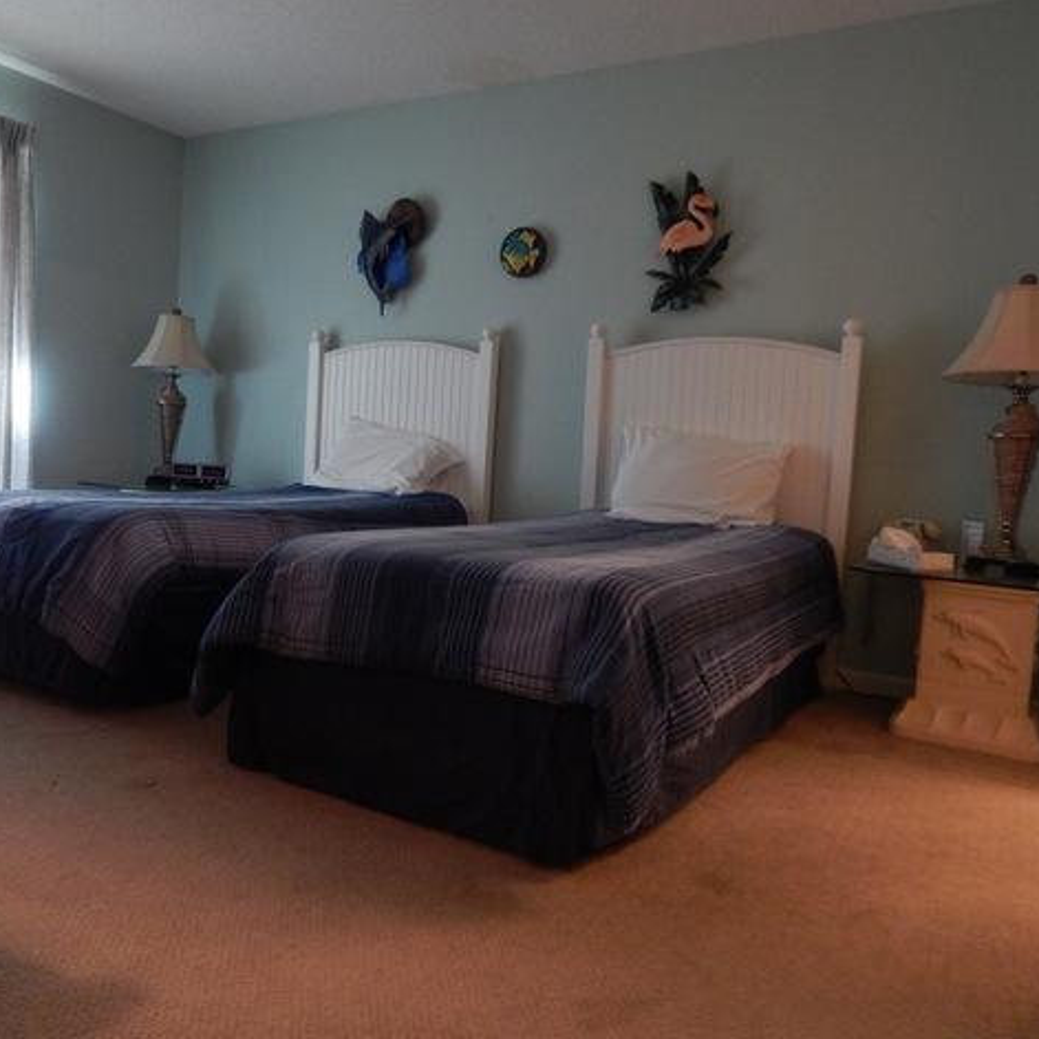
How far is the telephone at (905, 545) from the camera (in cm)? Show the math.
Edges: (866, 550), (954, 559)
Actual span across the line of sight ≈ 29.2 cm
Apparent span = sqrt((954 - 866)^2 + (559 - 550)^2) = 88 px
Focal length ≈ 900 px
Depth = focal length * actual span / apparent span = 900 * 29.2 / 88 = 298.6 cm
